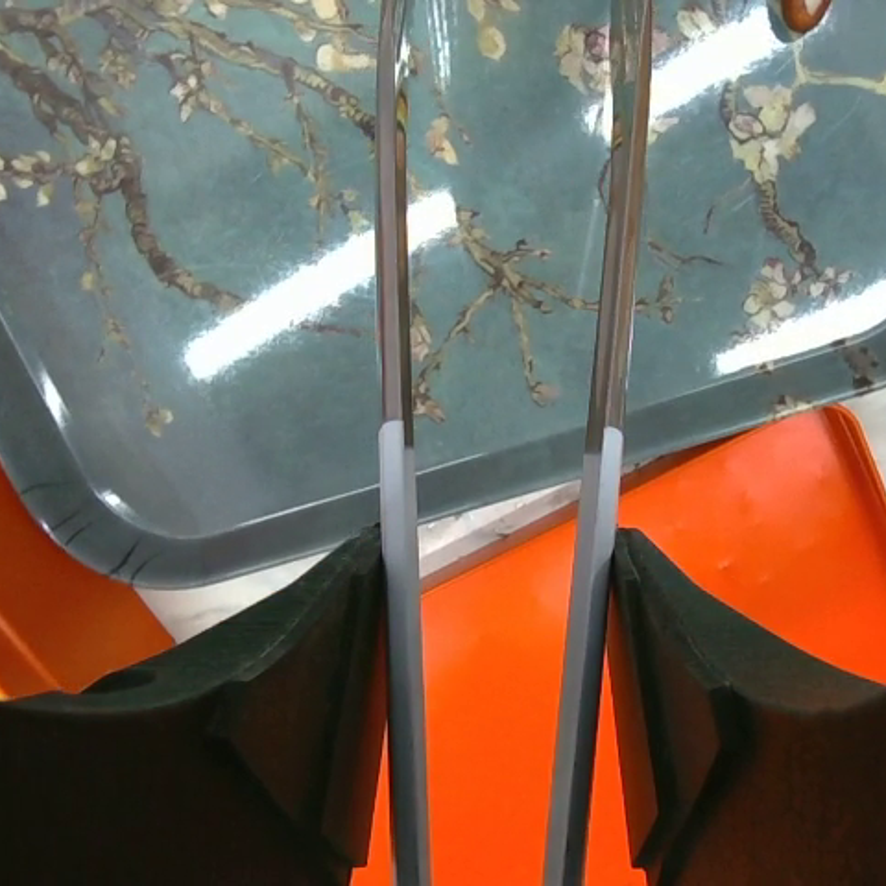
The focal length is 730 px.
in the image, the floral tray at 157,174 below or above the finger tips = above
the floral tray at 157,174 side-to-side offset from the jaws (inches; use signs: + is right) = -4.1
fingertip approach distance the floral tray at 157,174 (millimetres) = 114
